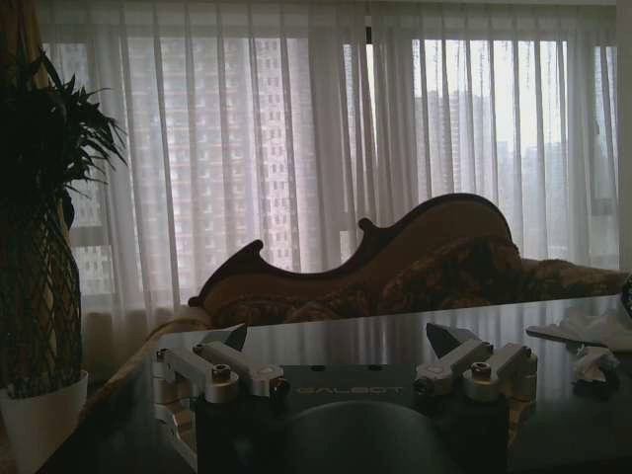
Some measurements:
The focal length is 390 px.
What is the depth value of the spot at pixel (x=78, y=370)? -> 1.76 m
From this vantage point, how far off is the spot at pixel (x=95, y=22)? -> 2.31 m
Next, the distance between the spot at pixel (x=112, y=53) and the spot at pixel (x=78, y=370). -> 1.82 m
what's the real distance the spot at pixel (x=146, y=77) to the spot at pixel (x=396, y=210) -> 1.78 m
